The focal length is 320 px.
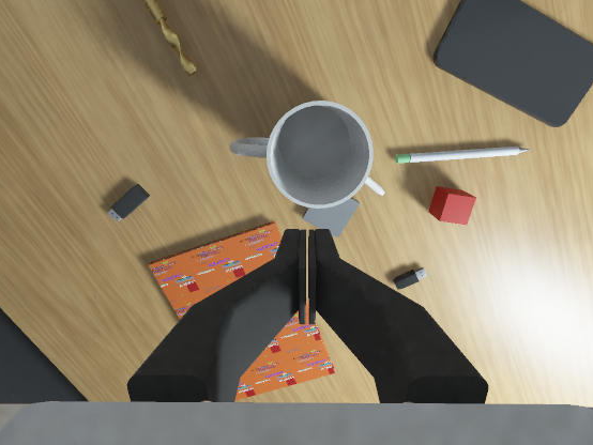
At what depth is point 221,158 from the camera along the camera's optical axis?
1.131ft

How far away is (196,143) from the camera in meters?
0.339

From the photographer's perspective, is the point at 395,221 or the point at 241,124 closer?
the point at 241,124

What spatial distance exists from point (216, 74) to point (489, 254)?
373mm

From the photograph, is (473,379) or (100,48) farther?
(100,48)

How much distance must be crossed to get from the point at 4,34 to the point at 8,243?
0.739 ft

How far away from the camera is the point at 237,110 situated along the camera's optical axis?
1.074 ft

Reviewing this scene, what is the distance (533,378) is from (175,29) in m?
0.633

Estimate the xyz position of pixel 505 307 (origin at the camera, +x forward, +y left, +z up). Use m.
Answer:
(0.408, -0.276, -0.112)

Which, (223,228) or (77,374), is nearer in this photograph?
(223,228)

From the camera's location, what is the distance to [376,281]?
0.090m

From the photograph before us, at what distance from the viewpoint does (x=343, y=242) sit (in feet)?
1.238

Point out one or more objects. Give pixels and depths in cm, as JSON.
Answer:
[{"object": "USB stick", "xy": [409, 278], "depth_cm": 38.2}, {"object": "tile", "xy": [332, 216], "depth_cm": 35.7}, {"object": "pen", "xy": [459, 154], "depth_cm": 33.1}, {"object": "mug", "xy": [315, 154], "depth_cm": 33.8}, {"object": "plug", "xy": [375, 186], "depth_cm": 34.5}, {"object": "block", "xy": [452, 205], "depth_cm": 32.8}]

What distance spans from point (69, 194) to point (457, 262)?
1.515 feet

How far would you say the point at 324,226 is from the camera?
1.185ft

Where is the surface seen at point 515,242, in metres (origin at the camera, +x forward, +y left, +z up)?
(0.375, -0.266, -0.024)

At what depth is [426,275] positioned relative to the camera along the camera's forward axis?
0.384 m

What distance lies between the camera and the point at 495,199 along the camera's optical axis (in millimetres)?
357
